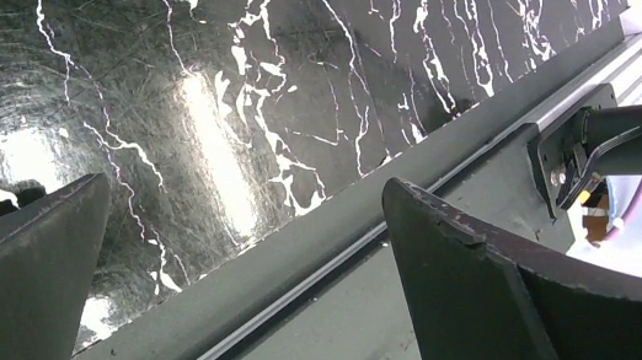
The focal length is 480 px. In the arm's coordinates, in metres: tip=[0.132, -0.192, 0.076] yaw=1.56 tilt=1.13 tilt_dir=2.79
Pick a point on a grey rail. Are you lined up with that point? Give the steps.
Grey rail: pixel (247, 329)
Spot straight below the gripper: (153, 192)
Error right in the image ≈ 0.059 m
Error up in the image ≈ -0.066 m
Image right, in the arm's axes = (cos(yaw), sin(yaw)) = (cos(1.56), sin(1.56)) = (0.011, 1.000)
Image up, in the arm's axes = (-sin(yaw), cos(yaw)) = (-1.000, 0.011)
Move = error right * image right + error up * image up = 0.059 * (0.011, 1.000) + (-0.066) * (-1.000, 0.011) = (0.067, 0.058) m
New position = tip + move = (0.132, -0.192) + (0.067, 0.058) = (0.199, -0.134) m
Distance to move = sqrt(0.067^2 + 0.058^2) = 0.089 m
Lined up (within 0.02 m)? 0.089 >= 0.02, so no
